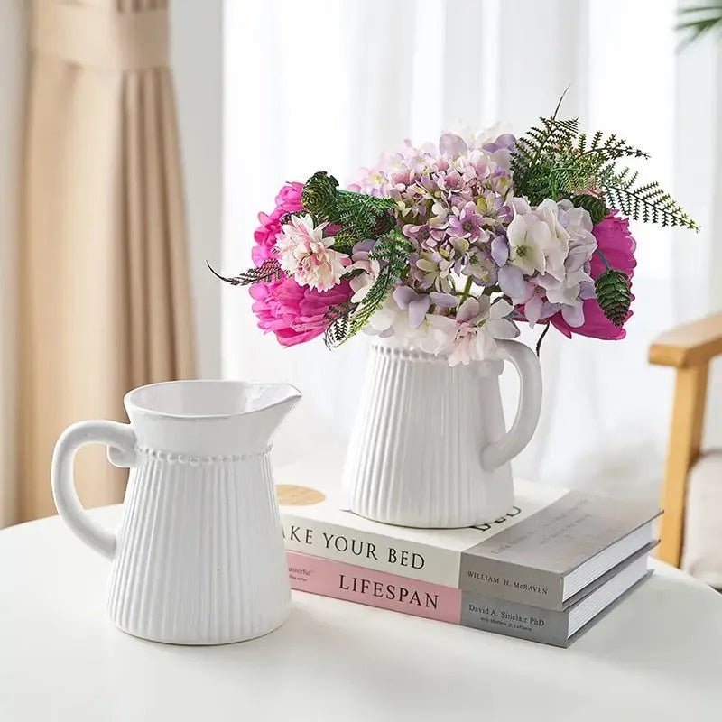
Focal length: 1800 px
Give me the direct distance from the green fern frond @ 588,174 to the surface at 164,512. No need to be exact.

0.4 m

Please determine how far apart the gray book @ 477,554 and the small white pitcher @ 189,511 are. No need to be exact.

0.2 m

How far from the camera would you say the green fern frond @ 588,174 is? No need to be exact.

1.3 m

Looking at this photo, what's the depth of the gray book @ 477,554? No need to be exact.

1.3 m

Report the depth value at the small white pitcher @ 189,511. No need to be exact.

1.2 m

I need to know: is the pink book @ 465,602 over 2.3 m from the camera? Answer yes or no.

no

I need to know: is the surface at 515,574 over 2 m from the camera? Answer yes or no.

no

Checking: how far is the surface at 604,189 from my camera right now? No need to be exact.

1.3 m

